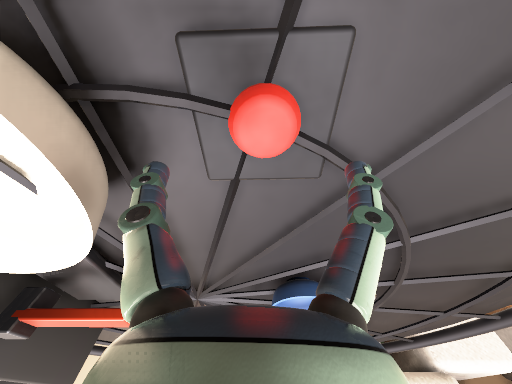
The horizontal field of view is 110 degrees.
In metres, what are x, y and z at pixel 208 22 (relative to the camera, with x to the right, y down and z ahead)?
(-0.027, -0.098, 0.104)

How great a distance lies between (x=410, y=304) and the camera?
1.229 ft

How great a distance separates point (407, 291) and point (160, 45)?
1.604 ft

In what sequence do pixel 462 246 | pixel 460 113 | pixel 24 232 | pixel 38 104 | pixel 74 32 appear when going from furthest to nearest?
pixel 462 246, pixel 24 232, pixel 460 113, pixel 74 32, pixel 38 104

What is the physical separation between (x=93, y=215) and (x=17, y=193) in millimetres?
129

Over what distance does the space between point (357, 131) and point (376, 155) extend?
3.2 centimetres

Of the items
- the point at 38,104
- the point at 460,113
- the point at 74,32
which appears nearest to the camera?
the point at 38,104

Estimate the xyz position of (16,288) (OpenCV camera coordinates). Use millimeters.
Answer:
(-329, 132, 249)

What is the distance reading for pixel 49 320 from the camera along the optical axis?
20.9cm

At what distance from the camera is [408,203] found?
0.19 metres

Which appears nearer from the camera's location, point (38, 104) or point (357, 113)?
point (38, 104)

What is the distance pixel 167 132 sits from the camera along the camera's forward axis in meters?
0.15

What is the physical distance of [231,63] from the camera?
0.10 metres

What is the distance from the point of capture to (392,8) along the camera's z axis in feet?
0.33

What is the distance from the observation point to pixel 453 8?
0.10 meters

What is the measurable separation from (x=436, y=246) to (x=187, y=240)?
0.33 m

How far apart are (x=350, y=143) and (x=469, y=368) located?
153.1 cm

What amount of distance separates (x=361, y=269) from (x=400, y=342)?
767 millimetres

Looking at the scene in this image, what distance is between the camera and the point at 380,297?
325mm

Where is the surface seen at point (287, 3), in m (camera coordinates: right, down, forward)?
(0.016, -0.093, 0.090)

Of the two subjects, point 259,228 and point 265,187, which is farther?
point 259,228

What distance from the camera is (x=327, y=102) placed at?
0.387 ft

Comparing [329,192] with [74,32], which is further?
[329,192]
